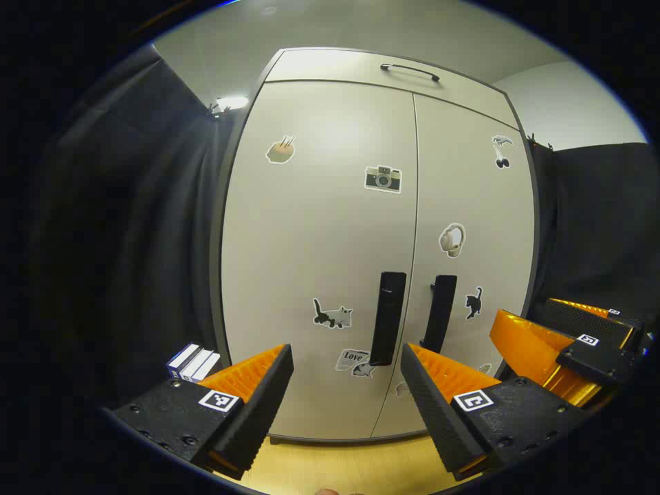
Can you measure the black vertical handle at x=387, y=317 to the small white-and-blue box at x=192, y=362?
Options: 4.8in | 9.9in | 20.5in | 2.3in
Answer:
20.5in
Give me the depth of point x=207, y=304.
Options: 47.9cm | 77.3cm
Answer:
77.3cm
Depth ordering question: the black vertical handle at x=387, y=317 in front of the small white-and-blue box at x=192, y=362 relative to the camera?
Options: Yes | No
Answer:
Yes
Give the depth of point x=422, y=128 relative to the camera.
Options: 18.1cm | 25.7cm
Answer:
25.7cm
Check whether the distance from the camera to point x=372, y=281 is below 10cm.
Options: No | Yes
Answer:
No
